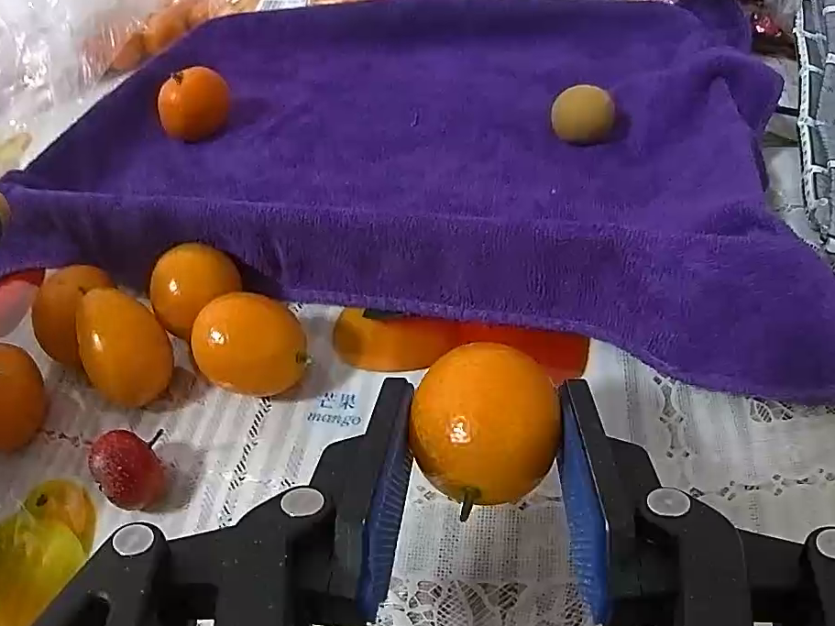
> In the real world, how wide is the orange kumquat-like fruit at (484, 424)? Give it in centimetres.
roughly 3 cm
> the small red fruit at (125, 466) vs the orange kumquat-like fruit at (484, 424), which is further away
the small red fruit
